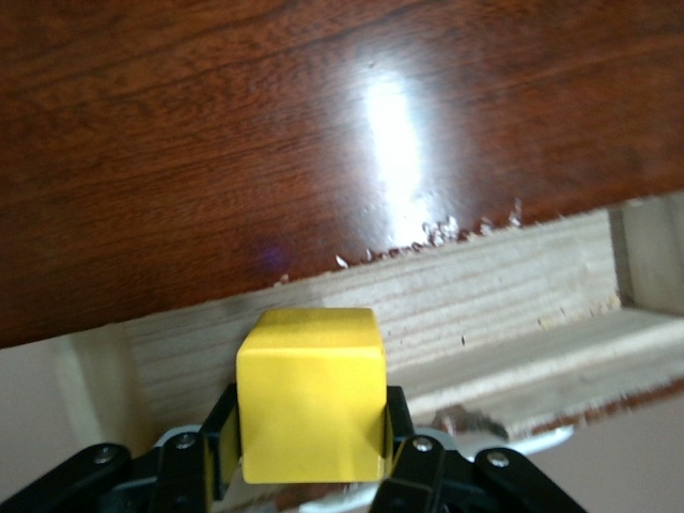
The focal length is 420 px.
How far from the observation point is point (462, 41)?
0.485 feet

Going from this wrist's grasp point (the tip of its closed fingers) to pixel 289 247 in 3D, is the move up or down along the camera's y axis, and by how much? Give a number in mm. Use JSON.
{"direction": "up", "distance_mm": 63}

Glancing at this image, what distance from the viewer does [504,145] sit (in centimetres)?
15.2

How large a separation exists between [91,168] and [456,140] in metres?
0.126

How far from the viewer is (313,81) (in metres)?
0.142

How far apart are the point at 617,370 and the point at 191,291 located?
210mm

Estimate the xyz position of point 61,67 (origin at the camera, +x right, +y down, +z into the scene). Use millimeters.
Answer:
(-92, -62, 132)

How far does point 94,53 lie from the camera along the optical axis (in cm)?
13.3

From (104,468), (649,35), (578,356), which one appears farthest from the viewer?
(578,356)

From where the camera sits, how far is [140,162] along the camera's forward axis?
137 mm

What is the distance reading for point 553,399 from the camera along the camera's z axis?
201 millimetres

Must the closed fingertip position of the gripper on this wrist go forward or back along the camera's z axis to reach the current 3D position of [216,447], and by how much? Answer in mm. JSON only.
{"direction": "back", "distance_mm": 44}

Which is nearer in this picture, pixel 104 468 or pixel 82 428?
pixel 104 468

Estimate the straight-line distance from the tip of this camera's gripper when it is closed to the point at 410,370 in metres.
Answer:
0.095

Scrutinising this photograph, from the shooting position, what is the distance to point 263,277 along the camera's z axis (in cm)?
14.3

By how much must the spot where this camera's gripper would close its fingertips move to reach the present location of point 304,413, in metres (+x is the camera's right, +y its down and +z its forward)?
(-0.003, -0.008, -0.026)

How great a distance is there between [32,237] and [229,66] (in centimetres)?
8.6

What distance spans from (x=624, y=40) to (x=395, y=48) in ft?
0.298

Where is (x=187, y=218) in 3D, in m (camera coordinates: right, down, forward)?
(-0.053, -0.013, 0.140)

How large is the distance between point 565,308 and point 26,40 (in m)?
0.292

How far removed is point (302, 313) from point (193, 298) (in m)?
0.051

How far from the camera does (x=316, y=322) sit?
0.167 m

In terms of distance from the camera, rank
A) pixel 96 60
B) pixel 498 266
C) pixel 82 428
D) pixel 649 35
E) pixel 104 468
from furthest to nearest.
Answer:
1. pixel 498 266
2. pixel 82 428
3. pixel 649 35
4. pixel 96 60
5. pixel 104 468

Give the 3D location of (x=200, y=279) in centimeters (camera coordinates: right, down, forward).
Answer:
(-4.9, 0.7, 14.1)

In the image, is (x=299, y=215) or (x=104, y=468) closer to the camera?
(x=104, y=468)

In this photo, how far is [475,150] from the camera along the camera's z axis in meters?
0.151

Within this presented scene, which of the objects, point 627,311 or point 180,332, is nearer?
point 180,332
